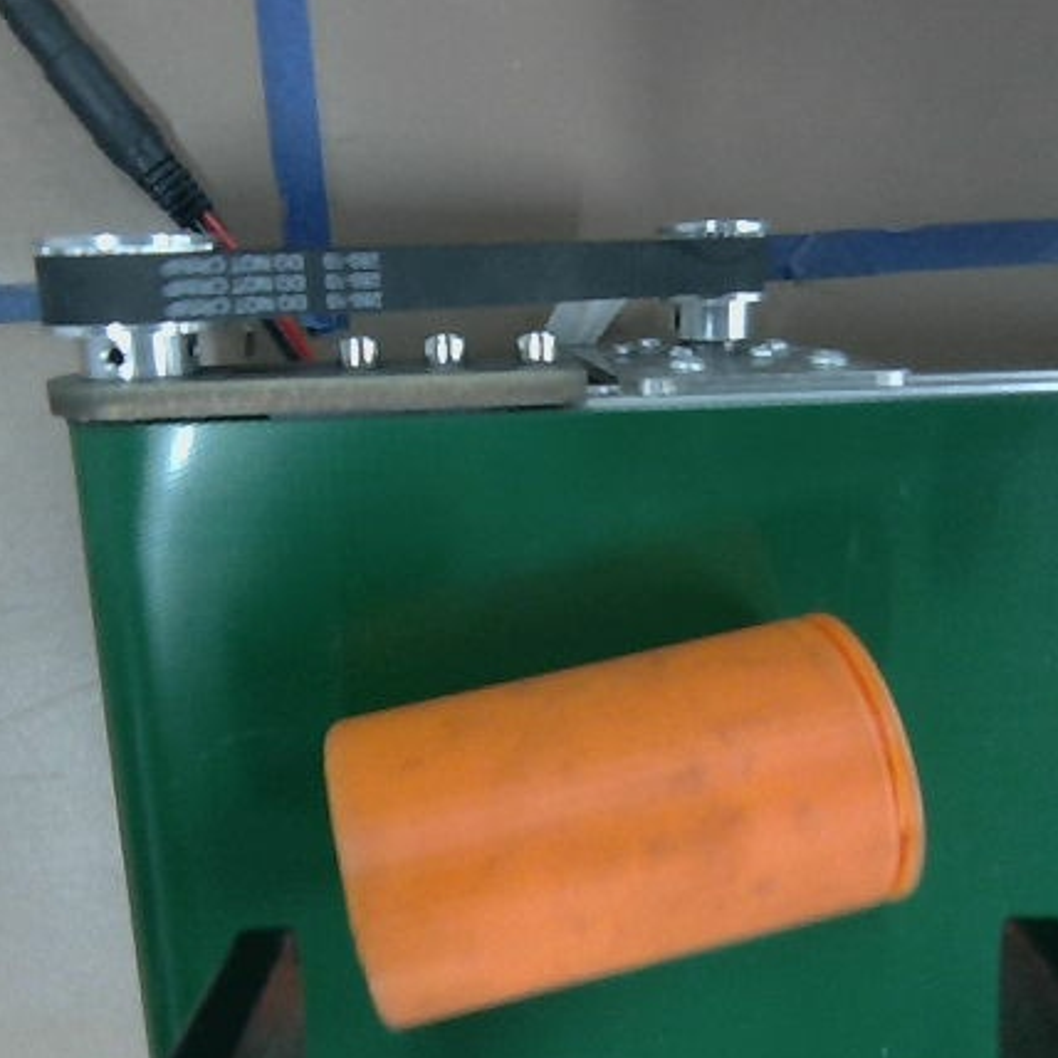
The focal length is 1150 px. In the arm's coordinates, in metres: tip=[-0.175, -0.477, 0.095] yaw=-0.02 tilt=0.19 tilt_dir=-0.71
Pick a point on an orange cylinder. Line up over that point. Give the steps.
Orange cylinder: at (621, 821)
Spot straight below the gripper: (636, 940)
Gap right in the image ~ -0.002 m
Gap up in the image ~ 0.017 m
Image right, in the arm's axes = (cos(yaw), sin(yaw)) = (cos(-0.02), sin(-0.02)) = (1.000, -0.020)
Image up, in the arm's axes = (-sin(yaw), cos(yaw)) = (0.020, 1.000)
Move = gap right * image right + gap up * image up = -0.002 * (1.000, -0.020) + 0.017 * (0.020, 1.000) = (-0.002, 0.017) m
Target = tip + move = (-0.175, -0.477) + (-0.002, 0.017) = (-0.177, -0.460) m
Length of the move = sqrt((-0.002)**2 + 0.017**2) = 0.017 m
Already lined up (within 0.02 m)? 0.017 < 0.02, so yes
